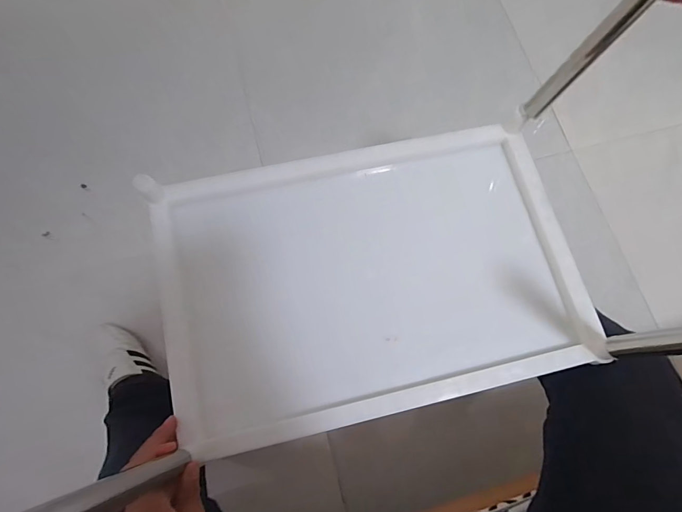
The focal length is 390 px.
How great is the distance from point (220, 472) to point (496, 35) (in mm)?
1296

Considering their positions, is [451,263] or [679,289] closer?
[451,263]

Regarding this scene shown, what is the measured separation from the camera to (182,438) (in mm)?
356

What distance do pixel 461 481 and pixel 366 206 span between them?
0.574 m

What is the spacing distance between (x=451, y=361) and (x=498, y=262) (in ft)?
0.409

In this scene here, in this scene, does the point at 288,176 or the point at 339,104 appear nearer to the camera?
the point at 288,176

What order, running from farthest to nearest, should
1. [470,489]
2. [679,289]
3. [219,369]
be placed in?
[679,289]
[470,489]
[219,369]

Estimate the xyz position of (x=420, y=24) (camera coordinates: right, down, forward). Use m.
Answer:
(0.243, -0.696, 1.204)

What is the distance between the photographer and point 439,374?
41.4cm

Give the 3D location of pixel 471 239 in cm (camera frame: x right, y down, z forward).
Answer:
(15.1, -1.8, 44.2)

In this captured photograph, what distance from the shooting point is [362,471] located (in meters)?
0.743

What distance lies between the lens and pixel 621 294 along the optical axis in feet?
2.794

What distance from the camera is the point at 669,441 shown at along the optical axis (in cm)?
34.2

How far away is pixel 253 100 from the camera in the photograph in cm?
104.6

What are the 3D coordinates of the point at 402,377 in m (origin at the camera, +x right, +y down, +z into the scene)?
(0.068, 0.133, 0.412)

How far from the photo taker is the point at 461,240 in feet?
1.453

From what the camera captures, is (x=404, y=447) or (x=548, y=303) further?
(x=404, y=447)

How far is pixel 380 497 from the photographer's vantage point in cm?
72.4

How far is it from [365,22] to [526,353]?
1.164 metres

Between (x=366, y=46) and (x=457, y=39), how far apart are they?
26.6cm

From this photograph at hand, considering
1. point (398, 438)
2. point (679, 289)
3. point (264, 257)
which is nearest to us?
point (264, 257)

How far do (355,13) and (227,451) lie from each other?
1312 mm

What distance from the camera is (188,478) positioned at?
1.062ft
